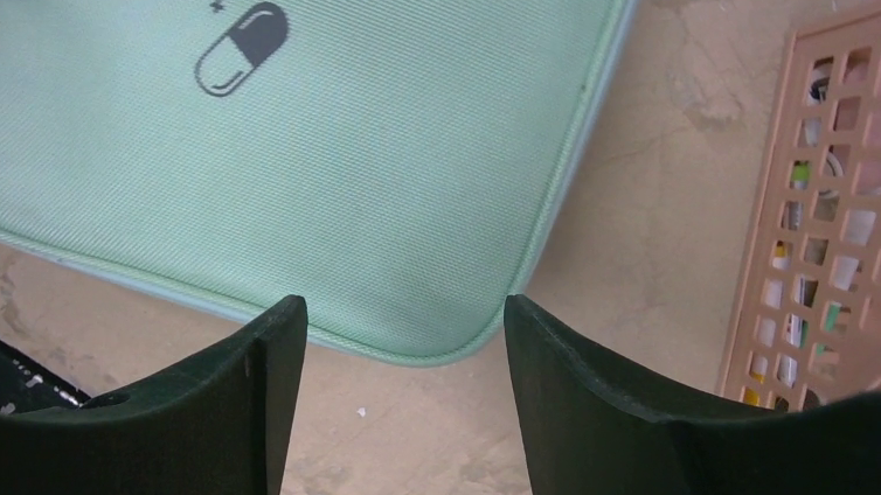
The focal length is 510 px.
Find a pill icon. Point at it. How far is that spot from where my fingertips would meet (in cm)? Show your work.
Where the fingertips would meet: pixel (404, 304), depth ≈ 15.0 cm
Pill icon: pixel (254, 36), depth ≈ 17.9 cm
Ahead = object depth − fingertip depth = 17.9 − 15.0 = 2.9 cm
Right of the fingertips ≈ -5.4 cm
Down from the fingertips ≈ -9.2 cm
Distance = √(ahead² + right² + down²) = √(2.9² + (-5.4)² + (-9.2)²) = 11.1 cm
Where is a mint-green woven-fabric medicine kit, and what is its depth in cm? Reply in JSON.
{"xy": [244, 133], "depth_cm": 18.6}
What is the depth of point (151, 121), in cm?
19.1
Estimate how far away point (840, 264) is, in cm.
22.1
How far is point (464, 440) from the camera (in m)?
0.317
